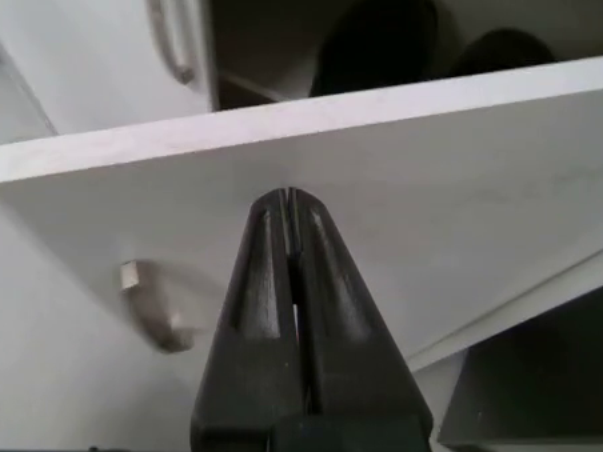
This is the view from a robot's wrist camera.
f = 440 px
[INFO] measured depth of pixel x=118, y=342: 771 mm
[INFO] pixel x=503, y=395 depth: 752 mm
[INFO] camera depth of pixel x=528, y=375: 710 mm
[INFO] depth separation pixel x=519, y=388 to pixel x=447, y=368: 280 mm
